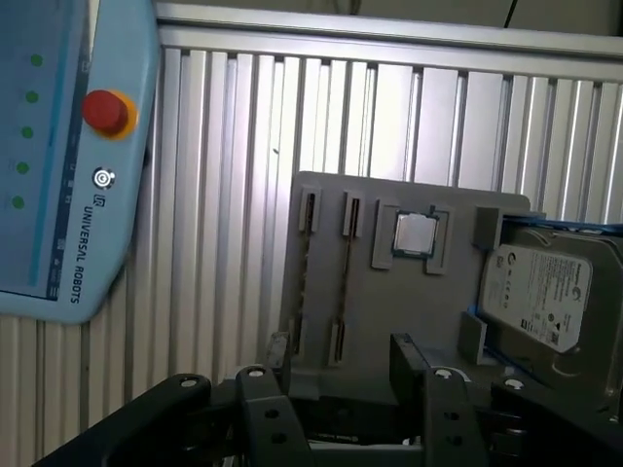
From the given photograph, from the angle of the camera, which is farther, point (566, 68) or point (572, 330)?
point (566, 68)

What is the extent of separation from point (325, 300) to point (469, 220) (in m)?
0.142

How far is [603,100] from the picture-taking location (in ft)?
1.090

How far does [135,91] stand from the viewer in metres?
0.294

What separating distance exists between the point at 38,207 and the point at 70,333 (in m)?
0.117

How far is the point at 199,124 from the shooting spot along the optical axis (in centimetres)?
32.9

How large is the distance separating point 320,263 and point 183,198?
0.132 meters

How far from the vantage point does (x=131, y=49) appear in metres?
0.291

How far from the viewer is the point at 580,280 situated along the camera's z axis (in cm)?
22.1

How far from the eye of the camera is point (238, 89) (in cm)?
32.7

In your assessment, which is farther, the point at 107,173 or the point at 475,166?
the point at 475,166

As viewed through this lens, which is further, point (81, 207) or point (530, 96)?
point (530, 96)

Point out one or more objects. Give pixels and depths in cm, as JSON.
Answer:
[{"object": "light blue teach pendant", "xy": [58, 146], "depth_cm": 30.0}, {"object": "grey holder", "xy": [389, 303], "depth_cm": 33.7}, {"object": "ram", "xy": [346, 277], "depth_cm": 33.0}]

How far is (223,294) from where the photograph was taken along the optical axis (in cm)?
34.3

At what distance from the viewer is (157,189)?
333mm

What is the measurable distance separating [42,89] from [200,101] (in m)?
0.118

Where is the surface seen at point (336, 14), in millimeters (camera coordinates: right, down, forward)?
(20, -189, 322)

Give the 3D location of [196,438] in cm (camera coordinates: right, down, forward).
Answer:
(-3.1, 5.3, 10.0)
